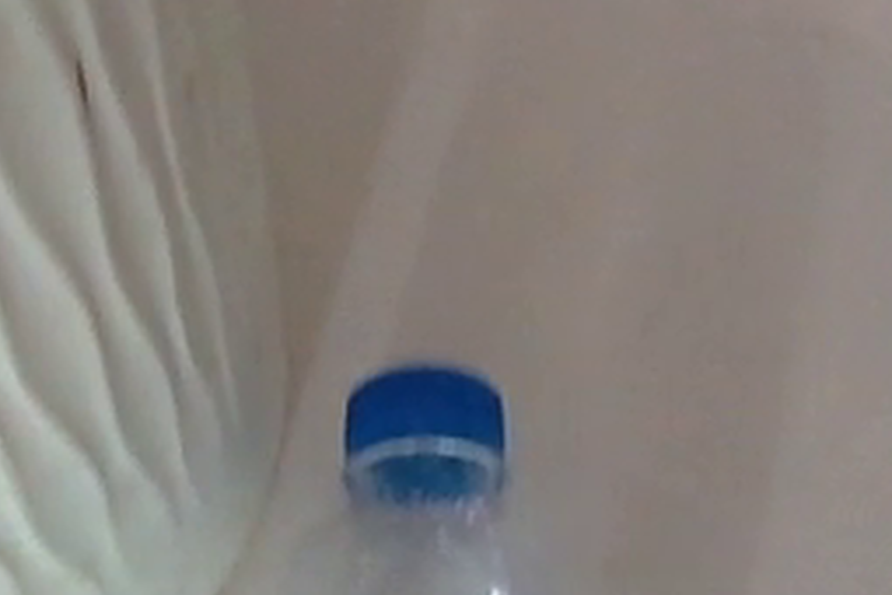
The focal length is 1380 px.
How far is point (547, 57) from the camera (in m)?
0.361
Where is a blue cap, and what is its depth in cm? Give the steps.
Pixel: (428, 439)
Edge pixels: (344, 432), (505, 432)
Span in pixels = 505 - 344 = 161 px
Real span ≈ 3.1 cm
Depth = focal length * real span / span in pixels = 1380 * 3.1 / 161 = 26.6 cm
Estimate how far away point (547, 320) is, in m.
0.323
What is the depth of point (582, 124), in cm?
34.9
